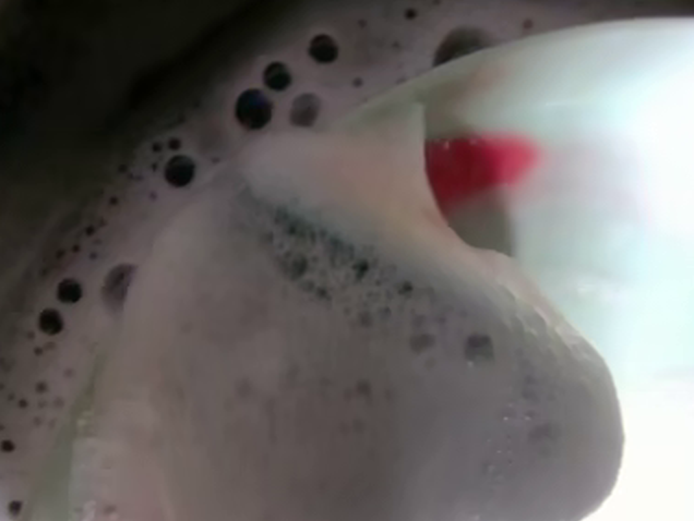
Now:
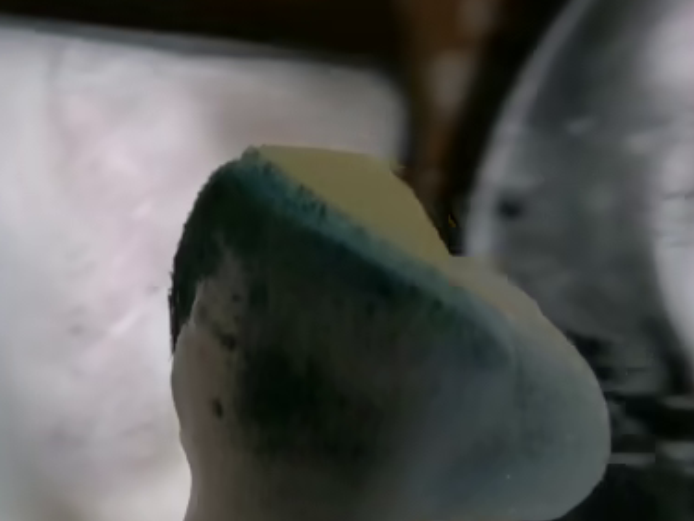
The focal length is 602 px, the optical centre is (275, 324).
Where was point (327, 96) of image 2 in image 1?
out of view
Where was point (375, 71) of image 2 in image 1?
out of view
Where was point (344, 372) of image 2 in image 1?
moved
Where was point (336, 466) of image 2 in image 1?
moved
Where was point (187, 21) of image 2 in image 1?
out of view
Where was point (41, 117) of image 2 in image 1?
out of view
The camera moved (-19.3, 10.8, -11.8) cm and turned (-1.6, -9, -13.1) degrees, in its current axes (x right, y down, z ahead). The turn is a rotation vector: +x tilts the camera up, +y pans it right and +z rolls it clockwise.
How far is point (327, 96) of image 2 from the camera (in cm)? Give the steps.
In image 1: out of view, so can't triangulate
Estimated depth ≈ 23.4 cm
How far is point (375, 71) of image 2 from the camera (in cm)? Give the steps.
In image 1: out of view, so can't triangulate
Estimated depth ≈ 23.1 cm
